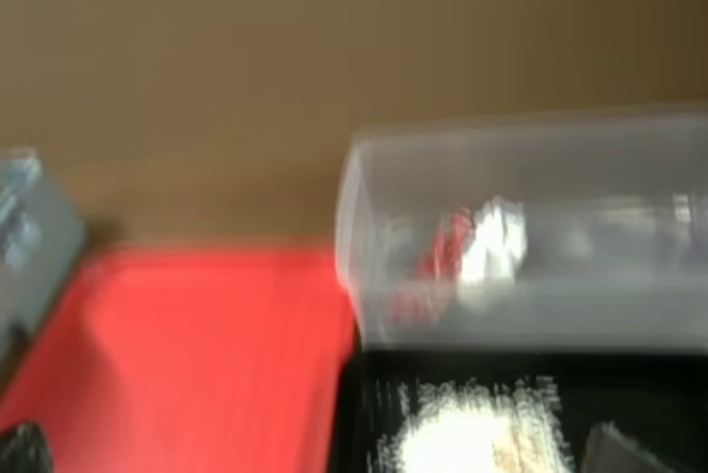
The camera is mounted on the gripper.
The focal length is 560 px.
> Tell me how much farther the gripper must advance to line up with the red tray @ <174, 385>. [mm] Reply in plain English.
The axial distance from the jaws to the red tray @ <174, 385> is 307 millimeters.
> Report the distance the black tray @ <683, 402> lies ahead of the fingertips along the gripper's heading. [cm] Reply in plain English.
The forward offset of the black tray @ <683, 402> from the gripper's fingertips along the tool axis is 23.5 centimeters.
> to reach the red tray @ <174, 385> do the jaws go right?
No
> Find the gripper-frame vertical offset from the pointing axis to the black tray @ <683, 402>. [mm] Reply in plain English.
The up/down move of the end effector in its own frame that lines it up with the black tray @ <683, 402> is 188 millimeters down.
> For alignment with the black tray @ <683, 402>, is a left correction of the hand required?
No
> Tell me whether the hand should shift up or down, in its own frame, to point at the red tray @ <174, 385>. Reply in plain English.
In the gripper's own frame, the vertical direction toward the red tray @ <174, 385> is down.
